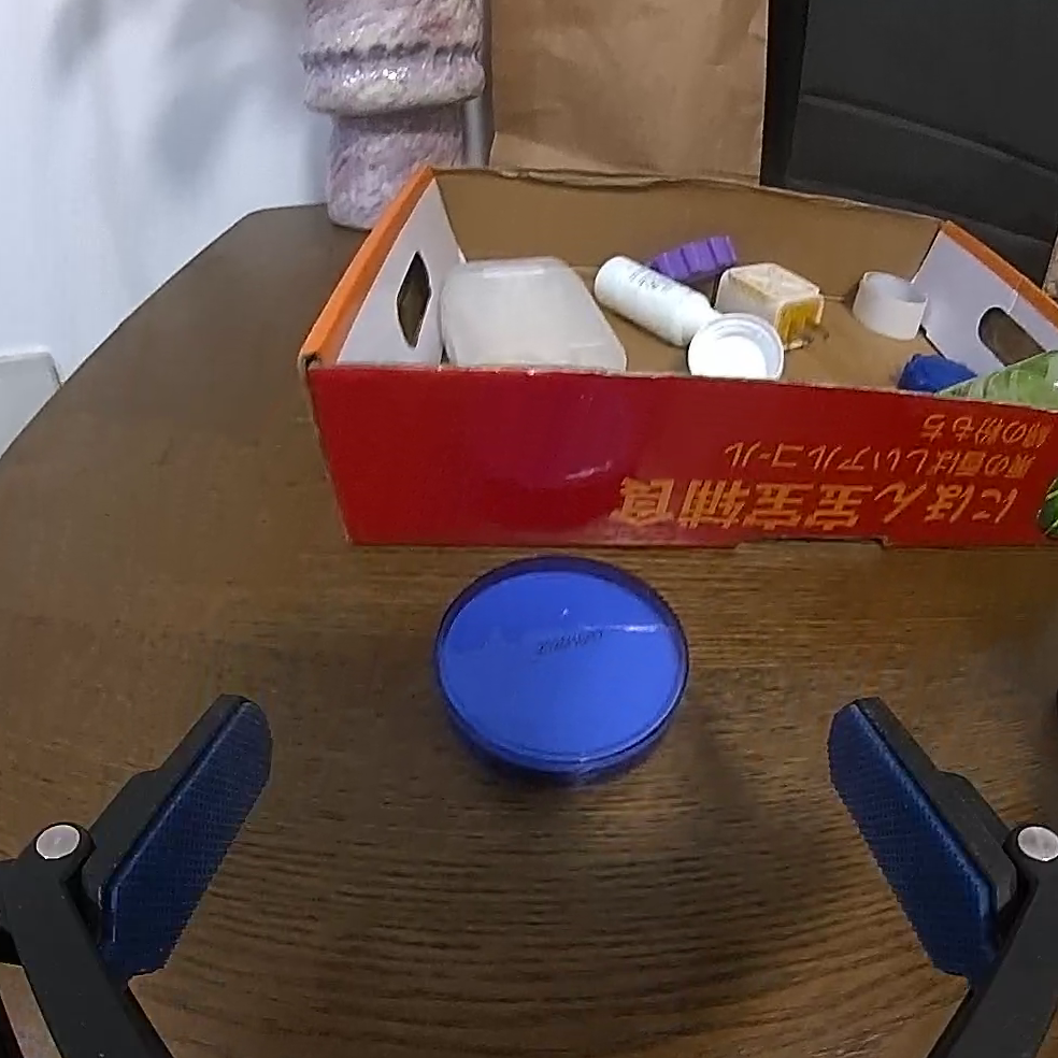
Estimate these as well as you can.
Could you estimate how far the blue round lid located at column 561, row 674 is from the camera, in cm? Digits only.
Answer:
16.3
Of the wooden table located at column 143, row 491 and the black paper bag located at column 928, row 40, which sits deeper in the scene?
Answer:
black paper bag
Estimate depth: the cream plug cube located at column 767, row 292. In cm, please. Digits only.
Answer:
30.5
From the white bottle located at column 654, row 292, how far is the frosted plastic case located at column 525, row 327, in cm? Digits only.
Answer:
9.0
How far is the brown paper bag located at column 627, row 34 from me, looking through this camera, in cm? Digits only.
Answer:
37.8
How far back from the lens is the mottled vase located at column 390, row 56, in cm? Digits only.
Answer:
34.3
